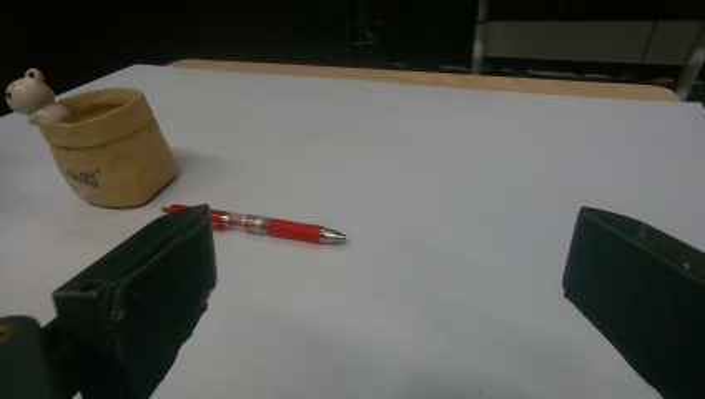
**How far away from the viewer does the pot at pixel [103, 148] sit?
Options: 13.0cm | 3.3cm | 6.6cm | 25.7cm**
25.7cm

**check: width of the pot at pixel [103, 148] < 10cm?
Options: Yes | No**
Yes

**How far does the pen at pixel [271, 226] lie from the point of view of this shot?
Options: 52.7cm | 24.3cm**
24.3cm

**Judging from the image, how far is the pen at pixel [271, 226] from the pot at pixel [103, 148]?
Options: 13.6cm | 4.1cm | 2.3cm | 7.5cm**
13.6cm

